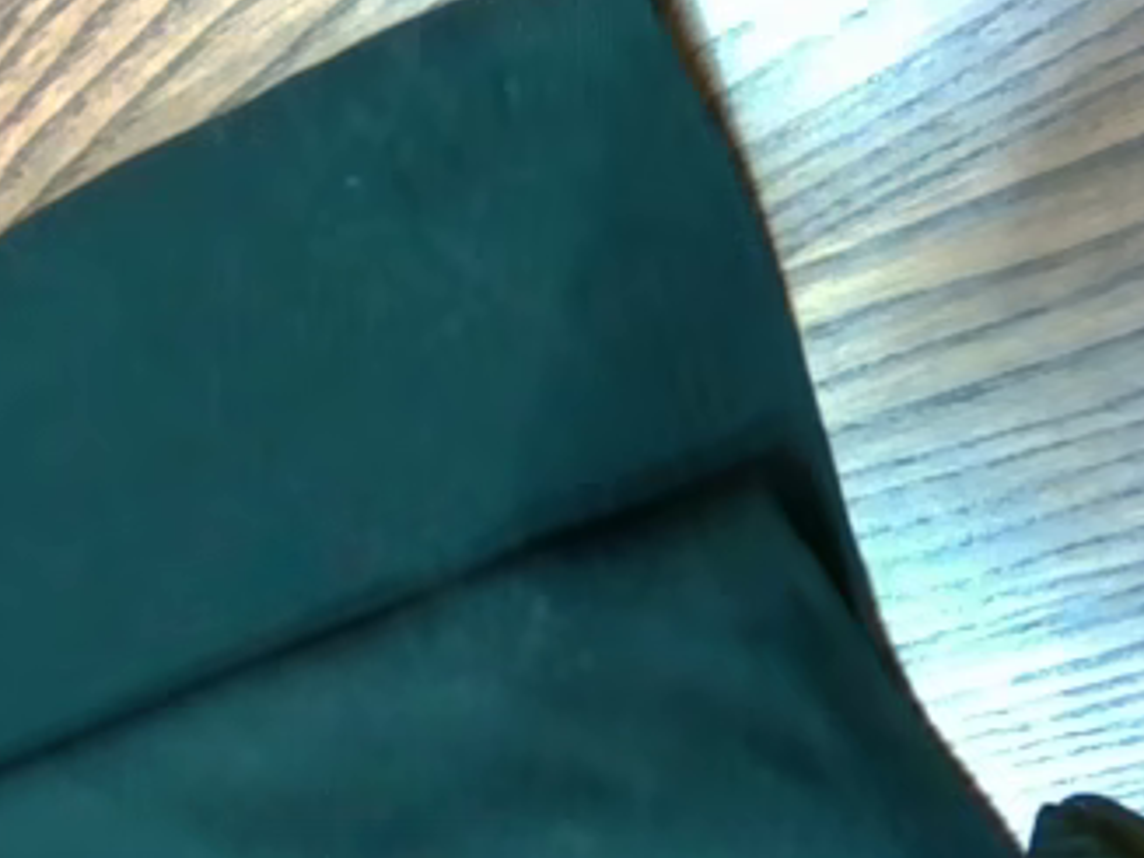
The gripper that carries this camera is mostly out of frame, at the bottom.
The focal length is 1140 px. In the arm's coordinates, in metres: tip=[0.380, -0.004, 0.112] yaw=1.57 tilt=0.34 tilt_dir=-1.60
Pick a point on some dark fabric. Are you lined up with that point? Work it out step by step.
Dark fabric: at (281, 548)
Where the gripper would land: (725, 379)
Offset right in the picture ≈ -0.091 m
Offset up in the picture ≈ -0.051 m
Picture right, in the arm's axes = (cos(yaw), sin(yaw)) = (cos(1.57), sin(1.57)) = (0.001, 1.000)
Picture up, in the arm's axes = (-sin(yaw), cos(yaw)) = (-1.000, 0.001)
Move = offset right × picture right + offset up × picture up = -0.091 × (0.001, 1.000) + (-0.051) × (-1.000, 0.001) = (0.051, -0.091) m
New position = tip + move = (0.380, -0.004) + (0.051, -0.091) = (0.431, -0.095) m
Distance to move = √(0.051² + (-0.091)²) = 0.104 m
Lined up (within 0.02 m)? 0.104 ≥ 0.02, so no
